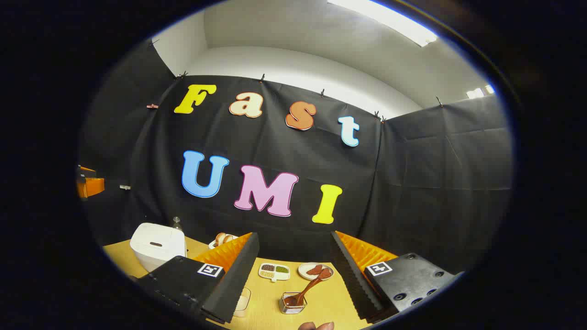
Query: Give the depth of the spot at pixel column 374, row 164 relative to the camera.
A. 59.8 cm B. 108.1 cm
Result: B
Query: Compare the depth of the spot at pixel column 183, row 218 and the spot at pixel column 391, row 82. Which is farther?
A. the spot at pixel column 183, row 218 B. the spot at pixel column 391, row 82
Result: B
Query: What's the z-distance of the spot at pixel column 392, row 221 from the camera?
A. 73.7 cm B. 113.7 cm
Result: A
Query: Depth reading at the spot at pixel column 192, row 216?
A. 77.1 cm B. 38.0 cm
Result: A
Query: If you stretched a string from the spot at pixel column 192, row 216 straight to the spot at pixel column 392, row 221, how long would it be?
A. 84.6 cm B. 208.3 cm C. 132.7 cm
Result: C
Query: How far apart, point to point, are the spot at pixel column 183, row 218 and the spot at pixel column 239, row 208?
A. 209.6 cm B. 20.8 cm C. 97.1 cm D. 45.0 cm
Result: D
